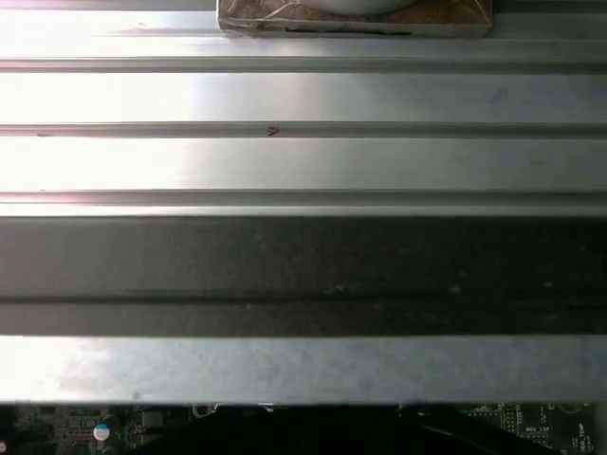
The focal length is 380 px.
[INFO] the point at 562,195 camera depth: 8.4 in
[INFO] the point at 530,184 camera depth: 8.4 in
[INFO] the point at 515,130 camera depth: 8.6 in
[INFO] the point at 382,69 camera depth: 8.7 in
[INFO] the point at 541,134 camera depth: 8.6 in
